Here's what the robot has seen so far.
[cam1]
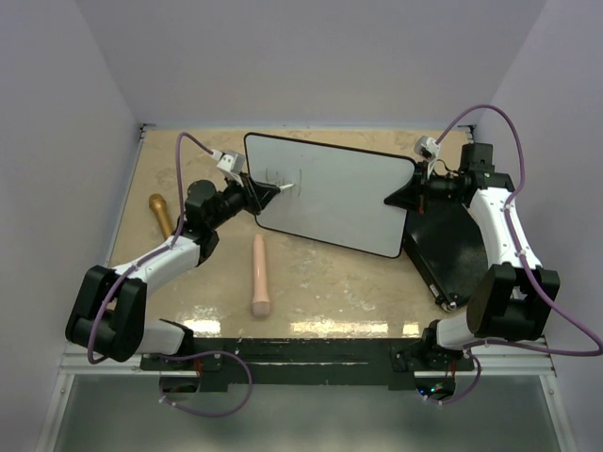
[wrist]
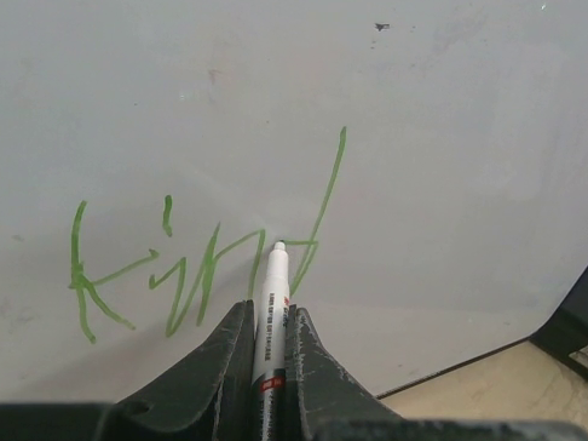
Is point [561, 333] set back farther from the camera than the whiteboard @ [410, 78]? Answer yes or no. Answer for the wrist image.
Yes.
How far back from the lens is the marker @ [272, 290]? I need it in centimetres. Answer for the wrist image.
~14.2 cm.
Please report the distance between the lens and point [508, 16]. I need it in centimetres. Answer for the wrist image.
~17.0 cm.
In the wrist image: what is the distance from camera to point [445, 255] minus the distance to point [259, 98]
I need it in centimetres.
~11.3 cm.
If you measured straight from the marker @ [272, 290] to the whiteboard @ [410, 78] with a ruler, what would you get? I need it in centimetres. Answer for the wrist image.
~8.8 cm.
